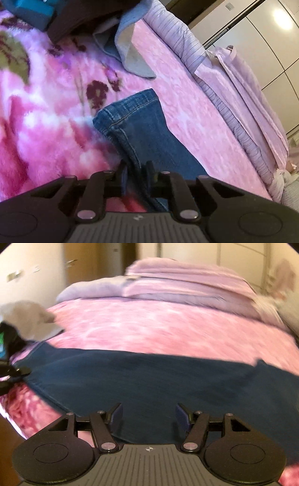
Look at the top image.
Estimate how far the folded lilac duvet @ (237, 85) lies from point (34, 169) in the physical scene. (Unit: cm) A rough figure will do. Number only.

82

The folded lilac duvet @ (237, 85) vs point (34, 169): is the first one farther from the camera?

Yes

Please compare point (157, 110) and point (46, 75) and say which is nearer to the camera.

point (46, 75)

